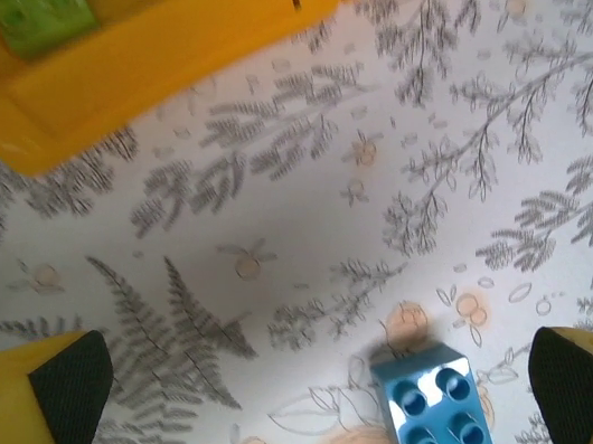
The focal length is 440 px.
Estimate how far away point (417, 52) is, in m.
0.183
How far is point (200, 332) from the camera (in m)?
0.161
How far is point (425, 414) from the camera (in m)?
0.147
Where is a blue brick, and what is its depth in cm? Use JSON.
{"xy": [430, 419], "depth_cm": 14.7}
